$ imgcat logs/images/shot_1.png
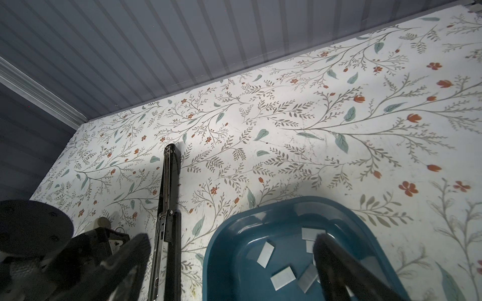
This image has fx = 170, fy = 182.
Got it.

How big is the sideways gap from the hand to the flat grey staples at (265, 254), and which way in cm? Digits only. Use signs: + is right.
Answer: +4.5
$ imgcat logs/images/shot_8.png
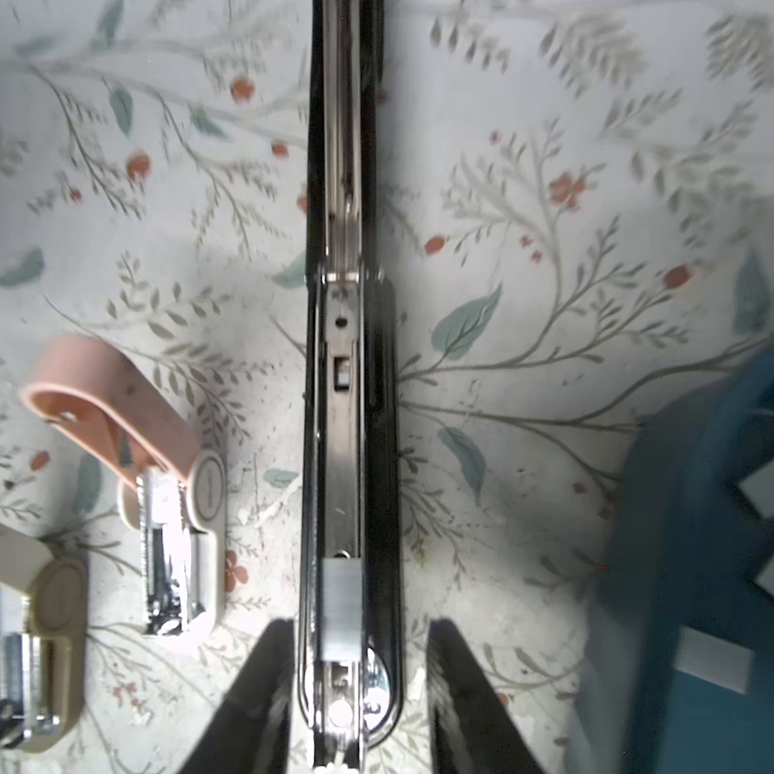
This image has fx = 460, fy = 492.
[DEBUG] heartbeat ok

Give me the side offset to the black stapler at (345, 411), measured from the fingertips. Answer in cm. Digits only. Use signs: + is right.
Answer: -0.3
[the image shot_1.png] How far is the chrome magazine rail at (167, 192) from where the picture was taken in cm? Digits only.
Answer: 30.2
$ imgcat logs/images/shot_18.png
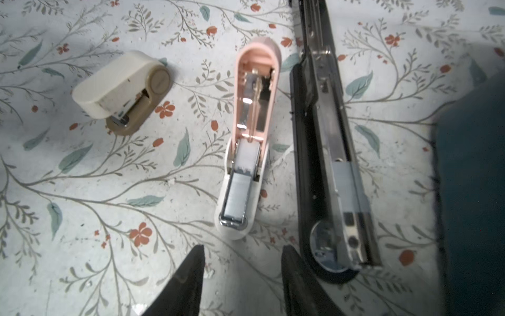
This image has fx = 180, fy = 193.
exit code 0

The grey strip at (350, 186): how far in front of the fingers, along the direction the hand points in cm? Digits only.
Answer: 1.5
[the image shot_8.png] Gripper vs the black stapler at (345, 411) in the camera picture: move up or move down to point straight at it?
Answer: up
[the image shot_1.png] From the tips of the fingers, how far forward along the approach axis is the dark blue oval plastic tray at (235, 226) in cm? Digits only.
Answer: 7.8
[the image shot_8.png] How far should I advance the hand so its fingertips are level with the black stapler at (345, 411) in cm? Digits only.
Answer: 6.3
